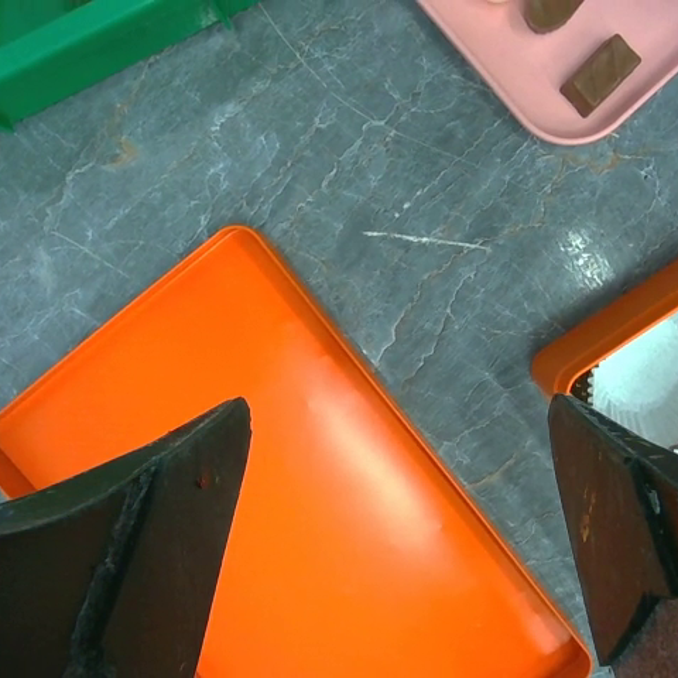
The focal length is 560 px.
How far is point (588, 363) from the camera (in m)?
0.24
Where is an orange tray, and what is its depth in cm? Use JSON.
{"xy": [363, 568], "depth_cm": 32.0}
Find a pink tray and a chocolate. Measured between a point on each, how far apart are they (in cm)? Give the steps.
Pink tray: pixel (524, 64), depth ≈ 28.2 cm
Chocolate: pixel (609, 67), depth ≈ 27.0 cm
Difference across the image ≈ 4.0 cm
Depth difference = 28.2 - 27.0 = 1.2 cm
Distance = √(difference across the image² + depth difference²) = √(4.0² + 1.2²) = 4.2 cm
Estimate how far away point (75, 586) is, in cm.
7.1
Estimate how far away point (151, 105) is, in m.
0.29
